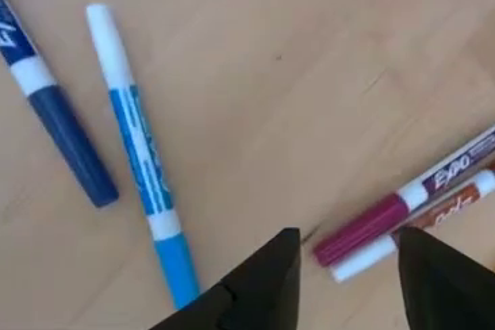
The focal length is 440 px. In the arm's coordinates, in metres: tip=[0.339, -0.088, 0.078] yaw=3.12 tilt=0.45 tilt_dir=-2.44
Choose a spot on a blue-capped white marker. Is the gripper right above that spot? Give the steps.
Blue-capped white marker: pixel (171, 241)
Spot straight below the gripper: (254, 204)
Error right in the image ≈ -0.035 m
Error up in the image ≈ -0.011 m
Image right, in the arm's axes = (cos(yaw), sin(yaw)) = (cos(3.12), sin(3.12)) = (-1.000, 0.022)
Image up, in the arm's axes = (-sin(yaw), cos(yaw)) = (-0.022, -1.000)
Move = error right × image right + error up × image up = -0.035 × (-1.000, 0.022) + (-0.011) × (-0.022, -1.000) = (0.035, 0.010) m
Target = tip + move = (0.339, -0.088) + (0.035, 0.010) = (0.374, -0.078) m
Distance to move = √(0.035² + 0.010²) = 0.036 m
Lined up (within 0.02 m)? 0.036 ≥ 0.02, so no
